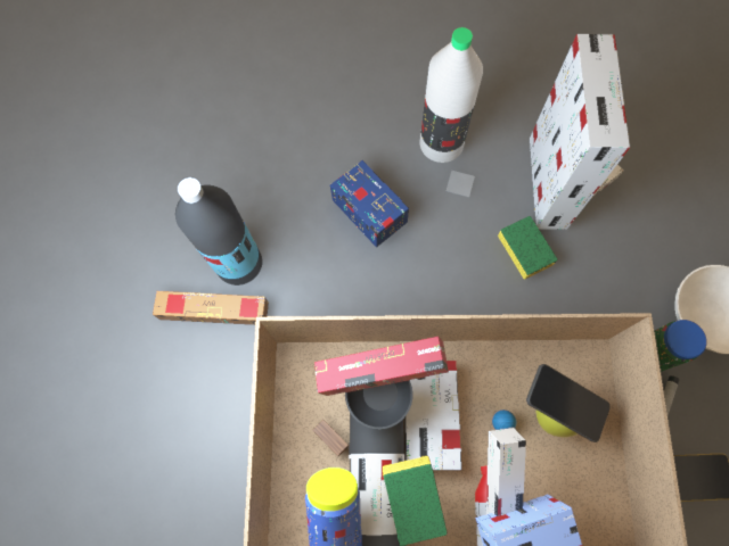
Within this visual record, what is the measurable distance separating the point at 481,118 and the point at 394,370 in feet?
1.972

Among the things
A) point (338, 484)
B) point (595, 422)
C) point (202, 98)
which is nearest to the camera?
point (338, 484)

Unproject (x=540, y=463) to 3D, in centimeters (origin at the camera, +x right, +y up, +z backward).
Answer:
(29.4, -31.9, -100.3)

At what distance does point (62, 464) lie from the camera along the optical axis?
3.361 feet

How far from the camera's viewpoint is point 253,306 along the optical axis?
1063mm

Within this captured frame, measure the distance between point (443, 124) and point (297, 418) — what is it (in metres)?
0.569

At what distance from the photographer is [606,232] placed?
1133mm

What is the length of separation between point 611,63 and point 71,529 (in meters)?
1.119

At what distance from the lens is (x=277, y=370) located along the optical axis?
1.063m

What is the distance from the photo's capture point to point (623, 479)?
3.256 feet

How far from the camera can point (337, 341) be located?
1.073m

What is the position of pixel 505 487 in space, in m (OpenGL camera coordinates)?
(0.201, -0.306, -0.858)

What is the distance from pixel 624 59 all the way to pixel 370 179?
2.033ft

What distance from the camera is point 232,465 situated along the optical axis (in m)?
1.017

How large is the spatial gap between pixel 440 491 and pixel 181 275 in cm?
59.7

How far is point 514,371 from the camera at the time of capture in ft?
3.453

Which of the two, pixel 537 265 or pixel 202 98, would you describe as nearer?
pixel 537 265

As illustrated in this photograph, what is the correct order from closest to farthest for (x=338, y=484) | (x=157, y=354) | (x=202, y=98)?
(x=338, y=484) → (x=157, y=354) → (x=202, y=98)

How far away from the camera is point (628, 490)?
38.85 inches

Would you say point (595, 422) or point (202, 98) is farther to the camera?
point (202, 98)

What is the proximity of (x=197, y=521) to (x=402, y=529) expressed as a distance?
1.145 ft

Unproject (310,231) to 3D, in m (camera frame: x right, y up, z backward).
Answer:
(-0.102, 0.079, -1.147)
